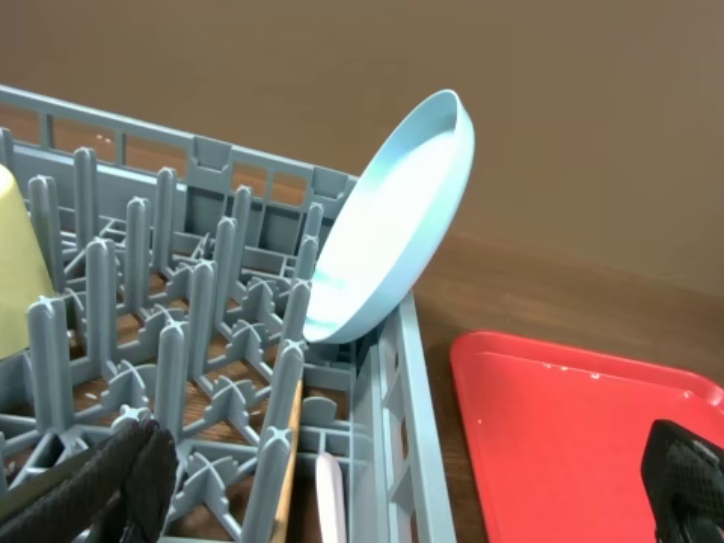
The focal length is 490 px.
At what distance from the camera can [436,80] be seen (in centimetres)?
54.7

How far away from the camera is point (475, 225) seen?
642 mm

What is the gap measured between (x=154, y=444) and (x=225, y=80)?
537 millimetres

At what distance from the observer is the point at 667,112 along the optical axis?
0.55 metres

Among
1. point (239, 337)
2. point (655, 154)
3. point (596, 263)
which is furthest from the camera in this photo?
point (596, 263)

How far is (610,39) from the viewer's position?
1.688 ft

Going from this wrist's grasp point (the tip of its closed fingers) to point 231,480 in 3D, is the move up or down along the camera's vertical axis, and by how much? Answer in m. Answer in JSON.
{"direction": "down", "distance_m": 0.070}

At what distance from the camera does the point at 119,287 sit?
14.23 inches

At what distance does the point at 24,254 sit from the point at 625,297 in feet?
2.00

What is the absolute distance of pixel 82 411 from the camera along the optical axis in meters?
0.27

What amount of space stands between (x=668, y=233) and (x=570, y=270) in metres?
0.16

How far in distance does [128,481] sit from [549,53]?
1.890ft

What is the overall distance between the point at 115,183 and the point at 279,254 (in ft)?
0.45

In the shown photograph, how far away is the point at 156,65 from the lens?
21.78 inches

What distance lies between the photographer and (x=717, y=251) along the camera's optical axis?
648mm

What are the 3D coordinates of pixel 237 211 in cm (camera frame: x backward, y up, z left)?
(-35.7, 4.2, 8.7)

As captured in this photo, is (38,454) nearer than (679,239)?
Yes

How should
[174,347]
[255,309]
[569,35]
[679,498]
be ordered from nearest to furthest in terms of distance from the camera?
[679,498] → [174,347] → [255,309] → [569,35]

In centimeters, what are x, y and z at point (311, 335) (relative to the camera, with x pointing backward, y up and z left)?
(-31.5, -4.1, 3.1)

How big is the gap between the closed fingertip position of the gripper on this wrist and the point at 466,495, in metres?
0.23

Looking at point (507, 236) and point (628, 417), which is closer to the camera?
point (628, 417)

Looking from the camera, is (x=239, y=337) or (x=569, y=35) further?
(x=569, y=35)

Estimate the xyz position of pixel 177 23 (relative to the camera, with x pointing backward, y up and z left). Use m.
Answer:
(-0.529, 0.259, 0.192)

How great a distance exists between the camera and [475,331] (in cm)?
45.2

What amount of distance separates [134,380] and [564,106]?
521 mm

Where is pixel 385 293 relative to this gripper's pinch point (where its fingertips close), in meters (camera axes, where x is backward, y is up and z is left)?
(-0.161, 0.023, -0.004)

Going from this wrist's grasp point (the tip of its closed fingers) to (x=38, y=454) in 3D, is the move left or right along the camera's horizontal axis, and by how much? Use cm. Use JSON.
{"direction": "left", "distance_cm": 15.9}
